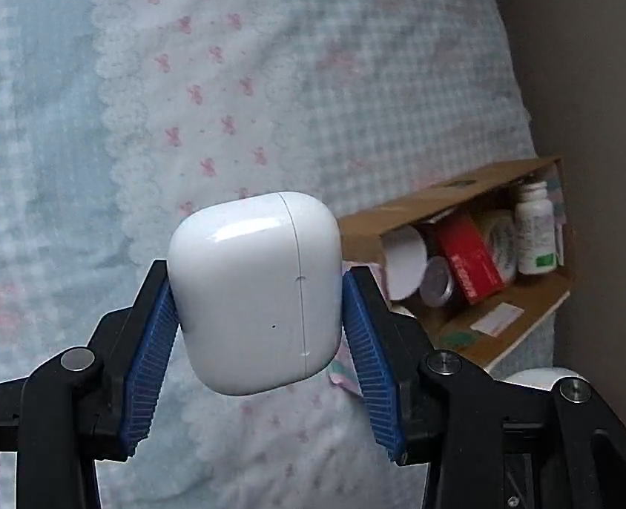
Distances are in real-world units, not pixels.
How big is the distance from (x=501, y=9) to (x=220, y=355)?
897mm

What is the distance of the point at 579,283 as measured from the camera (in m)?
0.82

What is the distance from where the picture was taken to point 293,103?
400 mm

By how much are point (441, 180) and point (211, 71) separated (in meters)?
0.29

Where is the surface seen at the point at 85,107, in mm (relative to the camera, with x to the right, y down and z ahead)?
(-172, -106, 303)

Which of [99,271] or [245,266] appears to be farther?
[99,271]

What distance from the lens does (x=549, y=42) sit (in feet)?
2.30

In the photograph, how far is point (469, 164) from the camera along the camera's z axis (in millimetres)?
539

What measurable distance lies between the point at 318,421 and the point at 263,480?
0.08 metres

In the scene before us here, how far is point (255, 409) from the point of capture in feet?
1.33

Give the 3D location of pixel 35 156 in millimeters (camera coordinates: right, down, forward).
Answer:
(-203, -65, 285)

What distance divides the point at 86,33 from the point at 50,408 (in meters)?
0.33

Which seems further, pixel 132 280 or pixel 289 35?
pixel 289 35

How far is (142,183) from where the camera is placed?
33.5 centimetres

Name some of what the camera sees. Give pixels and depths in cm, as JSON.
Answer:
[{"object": "white earbud case", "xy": [256, 293], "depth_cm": 10.5}]

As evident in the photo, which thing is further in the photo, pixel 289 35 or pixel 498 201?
pixel 498 201

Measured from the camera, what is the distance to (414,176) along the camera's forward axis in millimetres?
490

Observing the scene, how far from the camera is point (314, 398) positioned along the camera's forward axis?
44.1 centimetres
